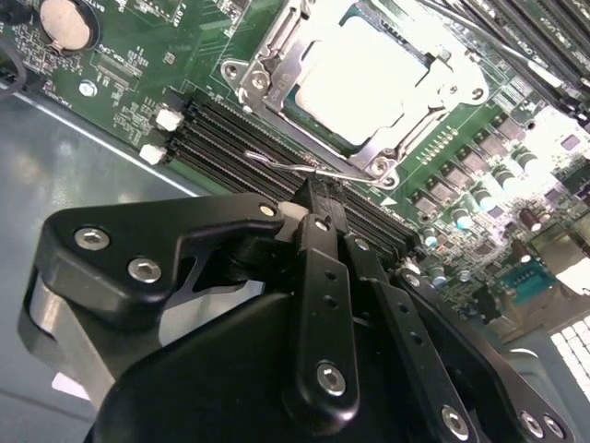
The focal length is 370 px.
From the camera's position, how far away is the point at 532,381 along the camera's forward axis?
0.181 m

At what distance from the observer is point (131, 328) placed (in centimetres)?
6.9

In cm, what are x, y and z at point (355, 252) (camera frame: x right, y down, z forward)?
(2.0, 1.0, 11.8)

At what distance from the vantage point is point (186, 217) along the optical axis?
3.55 inches

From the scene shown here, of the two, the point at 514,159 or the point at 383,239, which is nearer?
the point at 514,159

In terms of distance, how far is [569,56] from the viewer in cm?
14.8

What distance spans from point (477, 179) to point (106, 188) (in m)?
0.191

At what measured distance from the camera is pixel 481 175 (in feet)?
0.602

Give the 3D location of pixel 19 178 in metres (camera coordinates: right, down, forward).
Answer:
(-0.144, -0.022, 0.191)

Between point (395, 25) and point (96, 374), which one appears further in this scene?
point (395, 25)

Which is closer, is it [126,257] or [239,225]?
[126,257]

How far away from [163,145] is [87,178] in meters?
0.054

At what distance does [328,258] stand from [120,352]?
5.4cm

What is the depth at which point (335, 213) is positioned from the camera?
0.447 ft

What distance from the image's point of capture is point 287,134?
0.578ft

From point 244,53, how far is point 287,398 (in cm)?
14.1

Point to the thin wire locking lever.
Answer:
(308,168)

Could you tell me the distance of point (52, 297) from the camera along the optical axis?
6.9 cm

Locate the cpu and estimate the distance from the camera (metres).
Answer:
(364, 81), 0.154 metres
